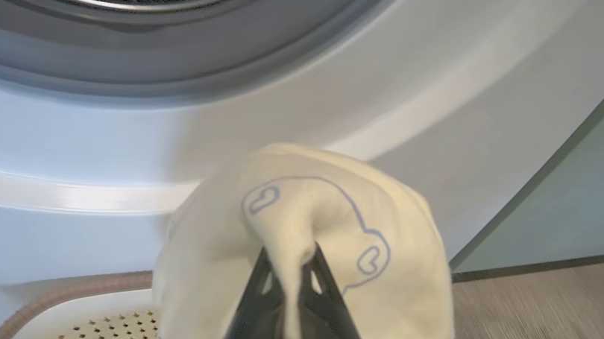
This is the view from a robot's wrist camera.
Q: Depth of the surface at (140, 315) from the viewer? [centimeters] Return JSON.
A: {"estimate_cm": 32.8}
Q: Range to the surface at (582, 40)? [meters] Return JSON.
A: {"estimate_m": 0.206}
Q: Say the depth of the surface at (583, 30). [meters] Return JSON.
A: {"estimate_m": 0.200}
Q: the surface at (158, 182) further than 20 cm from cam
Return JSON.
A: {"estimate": true}
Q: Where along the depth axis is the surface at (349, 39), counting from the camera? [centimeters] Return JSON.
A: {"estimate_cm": 20.2}
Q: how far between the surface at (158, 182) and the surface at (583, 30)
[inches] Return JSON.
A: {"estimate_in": 10.7}
